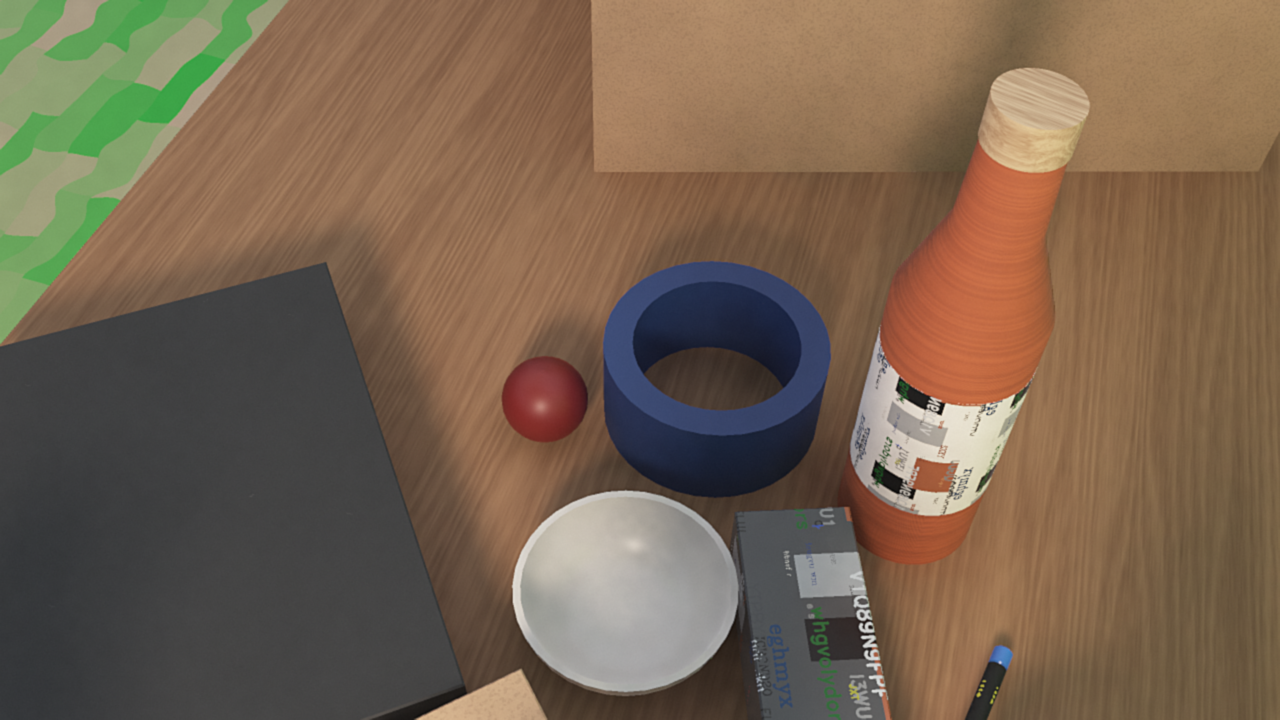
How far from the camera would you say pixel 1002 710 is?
1.630 ft

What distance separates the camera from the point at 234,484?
1.660 ft

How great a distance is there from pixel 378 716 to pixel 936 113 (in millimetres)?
429

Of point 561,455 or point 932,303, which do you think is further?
point 561,455

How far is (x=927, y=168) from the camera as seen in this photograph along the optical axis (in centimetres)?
70.0

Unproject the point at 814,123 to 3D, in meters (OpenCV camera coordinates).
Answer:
(0.095, -0.129, 0.673)

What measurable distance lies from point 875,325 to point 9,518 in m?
0.403

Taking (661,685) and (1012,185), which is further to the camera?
(661,685)

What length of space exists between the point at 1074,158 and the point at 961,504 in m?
0.281

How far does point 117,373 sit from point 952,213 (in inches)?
14.23

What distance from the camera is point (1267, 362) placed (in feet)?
2.020

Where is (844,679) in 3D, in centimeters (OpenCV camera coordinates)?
(7.7, 12.0, 46.2)

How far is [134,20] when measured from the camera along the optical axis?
2292mm

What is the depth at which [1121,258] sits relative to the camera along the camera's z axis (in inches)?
25.99

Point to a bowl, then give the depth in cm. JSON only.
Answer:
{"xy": [625, 592], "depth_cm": 52.3}

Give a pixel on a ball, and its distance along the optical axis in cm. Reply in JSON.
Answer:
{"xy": [544, 399], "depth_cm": 54.9}

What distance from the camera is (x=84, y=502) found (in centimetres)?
49.9

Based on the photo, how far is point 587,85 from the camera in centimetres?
74.6
